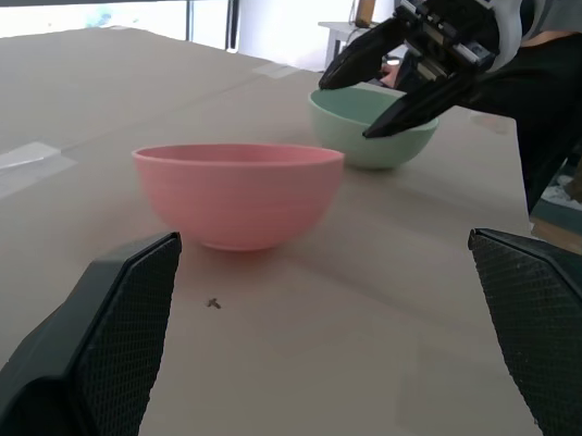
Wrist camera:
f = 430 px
The spot at (226,325) is how far from the camera? Give it in cm. A rough figure will do. Answer in a sentence. The spot at (226,325) sits about 23 cm away.
What's the distance from my viewpoint to the spot at (505,178)? Give it in cm. A rough figure will do. Tell me briefly. 45 cm, roughly.
Does the camera see the spot at (4,192) at a greater distance than the spot at (473,202)? Answer yes or no. No
Which one is farther, camera-wise: the spot at (456,85) or the spot at (409,422)? Answer in a sentence. The spot at (456,85) is farther.
how far away is the spot at (487,159) from the camera in this shot
Give it in cm. A rough figure will do. Tell me briefly. Depth: 49 cm.
